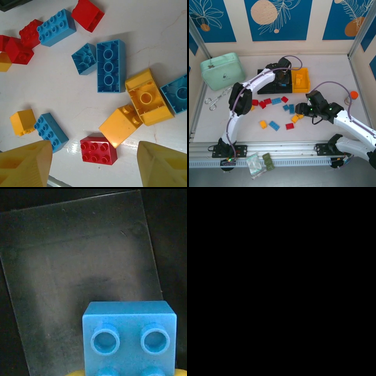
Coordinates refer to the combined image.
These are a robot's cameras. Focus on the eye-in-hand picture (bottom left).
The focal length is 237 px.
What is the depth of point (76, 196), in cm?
14.9
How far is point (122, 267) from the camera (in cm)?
15.9
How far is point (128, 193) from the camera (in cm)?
15.8
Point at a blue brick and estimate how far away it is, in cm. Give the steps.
Location: (128, 340)
Endpoints: (85, 371), (174, 371)
Apparent size = 174 - 85 = 89 px
Real size ≈ 3.2 cm
Depth = focal length * real size / apparent size = 237 * 3.2 / 89 = 8.5 cm
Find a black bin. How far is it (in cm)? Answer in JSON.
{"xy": [72, 261], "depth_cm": 15.4}
